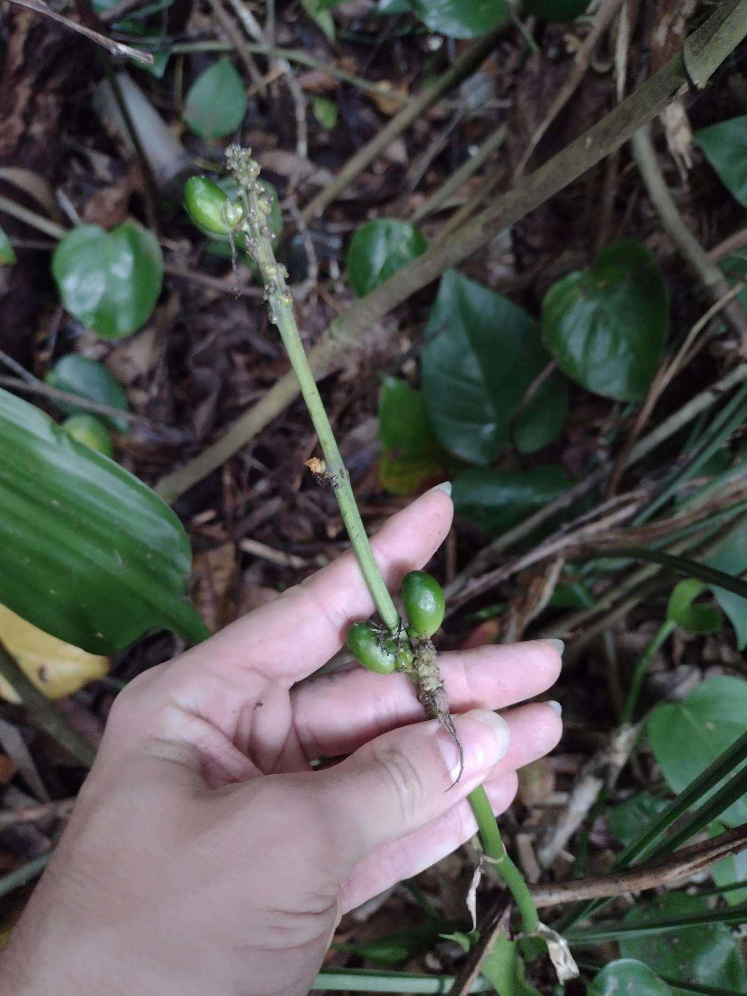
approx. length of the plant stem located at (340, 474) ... 20 cm
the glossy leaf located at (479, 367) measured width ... 5 cm
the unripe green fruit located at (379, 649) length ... 2 cm
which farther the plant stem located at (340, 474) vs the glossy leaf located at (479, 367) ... the glossy leaf
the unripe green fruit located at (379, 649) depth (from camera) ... 23 cm
